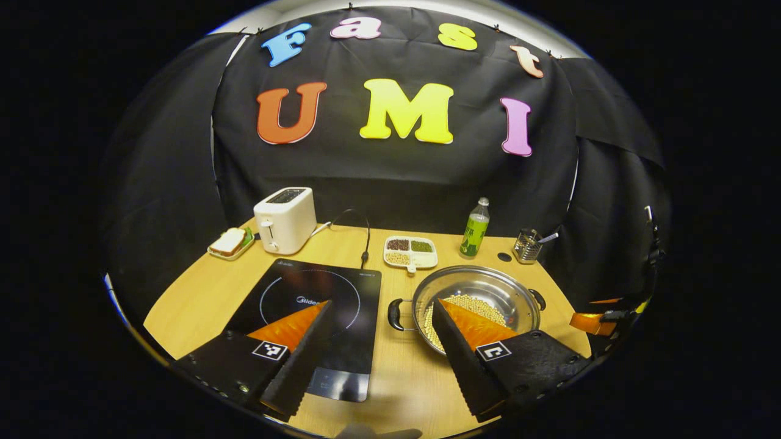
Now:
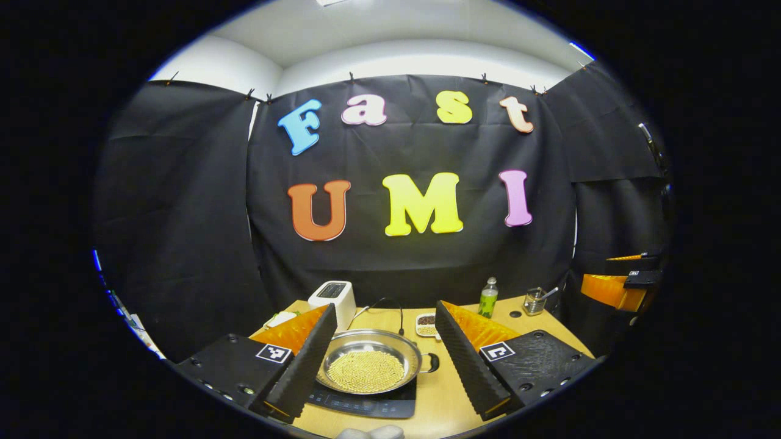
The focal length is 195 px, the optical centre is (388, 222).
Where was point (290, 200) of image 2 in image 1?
[257, 106]
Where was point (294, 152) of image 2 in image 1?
[272, 64]
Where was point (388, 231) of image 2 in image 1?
[363, 133]
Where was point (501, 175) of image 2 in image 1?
[503, 101]
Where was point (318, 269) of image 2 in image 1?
[279, 177]
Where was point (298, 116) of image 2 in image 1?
[284, 37]
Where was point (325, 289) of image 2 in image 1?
[279, 195]
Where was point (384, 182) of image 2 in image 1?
[366, 84]
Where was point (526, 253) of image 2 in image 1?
[519, 189]
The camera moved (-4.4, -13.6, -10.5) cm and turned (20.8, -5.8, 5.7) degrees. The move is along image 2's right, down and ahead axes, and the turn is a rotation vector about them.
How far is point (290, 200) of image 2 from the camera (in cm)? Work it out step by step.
Match in image 1: (257, 106)
Lens distortion: too large to triangulate
Estimated depth ≈ 83.7 cm
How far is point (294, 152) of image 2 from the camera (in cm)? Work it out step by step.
Match in image 1: (272, 64)
Lens distortion: too large to triangulate
Estimated depth ≈ 83.6 cm
